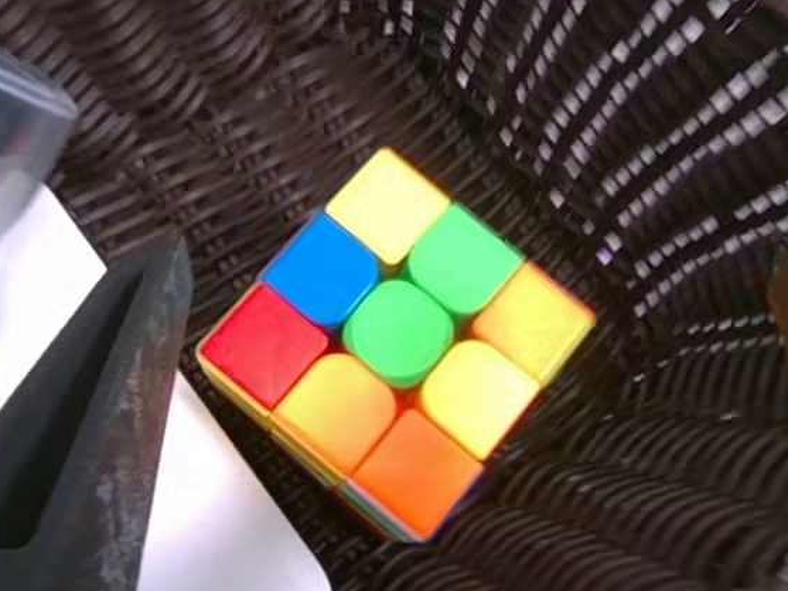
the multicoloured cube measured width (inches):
2.2
